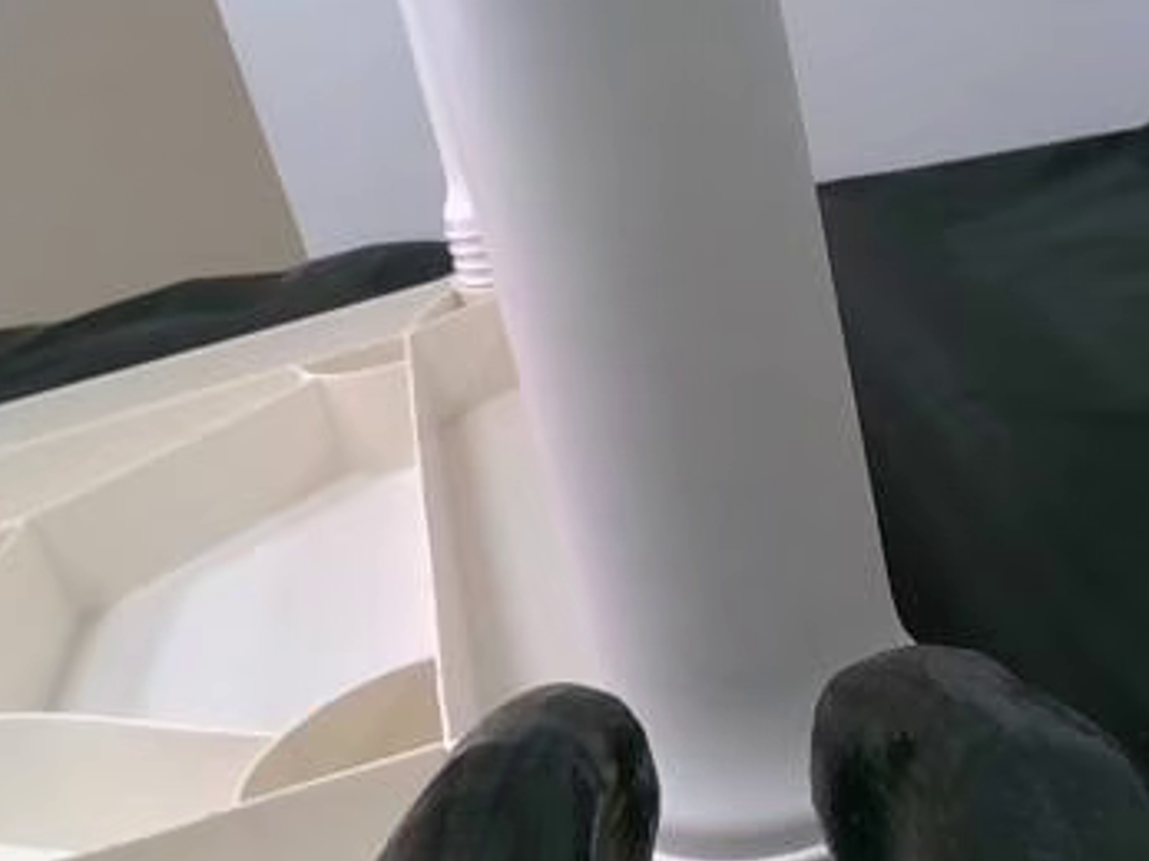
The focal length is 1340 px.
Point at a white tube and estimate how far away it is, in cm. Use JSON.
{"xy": [594, 4], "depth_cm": 11.8}
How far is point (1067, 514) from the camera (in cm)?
29.2
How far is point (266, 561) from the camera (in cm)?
34.5
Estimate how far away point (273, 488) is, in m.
0.365
